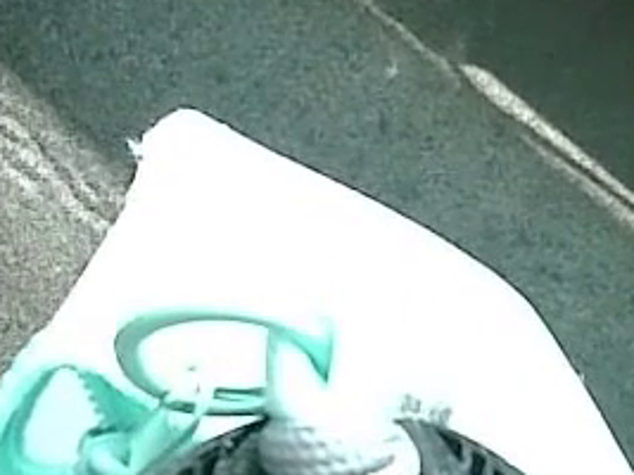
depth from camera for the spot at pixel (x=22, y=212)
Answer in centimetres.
35.9 centimetres
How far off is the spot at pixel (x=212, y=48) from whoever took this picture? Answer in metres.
0.379 metres
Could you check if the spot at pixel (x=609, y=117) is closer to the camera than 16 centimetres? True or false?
False
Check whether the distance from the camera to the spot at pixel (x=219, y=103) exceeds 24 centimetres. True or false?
True
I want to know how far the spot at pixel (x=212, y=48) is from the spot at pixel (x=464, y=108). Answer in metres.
0.089 metres
